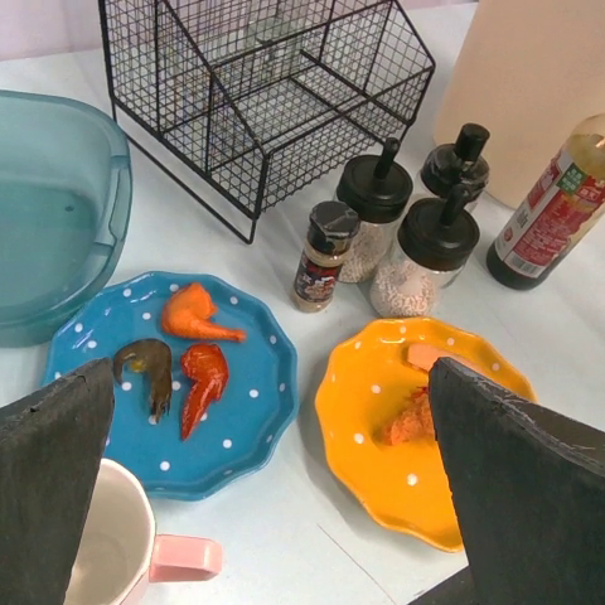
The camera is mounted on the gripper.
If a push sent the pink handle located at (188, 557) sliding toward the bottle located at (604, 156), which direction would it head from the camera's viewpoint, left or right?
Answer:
right
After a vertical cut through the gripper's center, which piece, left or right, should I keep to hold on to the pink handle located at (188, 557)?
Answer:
left
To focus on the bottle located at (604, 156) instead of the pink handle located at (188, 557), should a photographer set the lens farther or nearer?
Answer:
farther
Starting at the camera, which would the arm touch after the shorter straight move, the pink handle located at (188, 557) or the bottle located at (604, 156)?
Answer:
the pink handle
